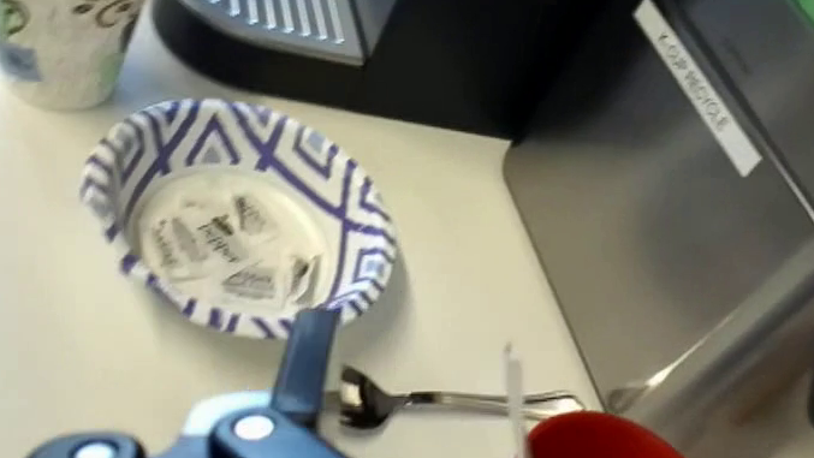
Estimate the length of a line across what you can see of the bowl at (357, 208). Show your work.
Actual size ≈ 14.9 cm
Opposite edges: (115, 126), (369, 309)
Apparent size = √((369 − 115)² + (309 − 126)²) = 313 px
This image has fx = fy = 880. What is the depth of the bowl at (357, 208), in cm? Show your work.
Depth = focal length × actual size / apparent size = 880 × 14.9 / 313 = 41.9 cm
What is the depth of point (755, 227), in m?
0.39
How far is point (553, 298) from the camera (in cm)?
52.4
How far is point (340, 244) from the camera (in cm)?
46.1
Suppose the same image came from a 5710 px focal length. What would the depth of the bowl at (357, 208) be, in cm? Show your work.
Depth = focal length × actual size / apparent size = 5710 × 14.9 / 313 = 271.8 cm
